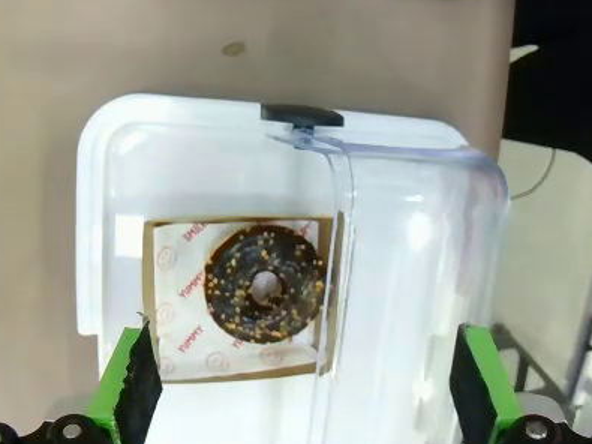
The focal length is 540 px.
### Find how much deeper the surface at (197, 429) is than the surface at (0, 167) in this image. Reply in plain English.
Roughly 7.7 centimeters farther from the camera.

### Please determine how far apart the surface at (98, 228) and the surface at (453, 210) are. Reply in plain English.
Straight line: 28.6 centimeters.

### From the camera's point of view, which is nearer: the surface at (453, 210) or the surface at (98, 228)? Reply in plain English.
The surface at (98, 228) is nearer.

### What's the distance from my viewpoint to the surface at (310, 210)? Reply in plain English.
Estimated at 41.2 centimeters.

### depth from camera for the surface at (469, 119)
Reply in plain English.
Maybe 44.5 centimeters.

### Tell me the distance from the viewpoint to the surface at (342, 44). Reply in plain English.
Somewhere near 40.6 centimeters.

